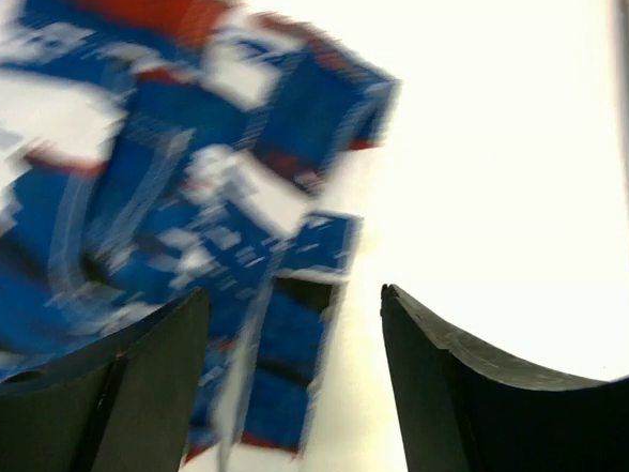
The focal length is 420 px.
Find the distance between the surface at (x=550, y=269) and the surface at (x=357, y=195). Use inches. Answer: 4.2 in
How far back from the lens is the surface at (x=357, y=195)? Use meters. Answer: Close to 0.211 m.
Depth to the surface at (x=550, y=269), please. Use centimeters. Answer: Close to 21.7 cm.
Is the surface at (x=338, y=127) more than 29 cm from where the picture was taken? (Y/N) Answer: N
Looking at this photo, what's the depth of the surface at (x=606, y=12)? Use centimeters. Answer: Looks like 19.6 cm.
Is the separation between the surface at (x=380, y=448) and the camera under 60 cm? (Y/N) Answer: Y
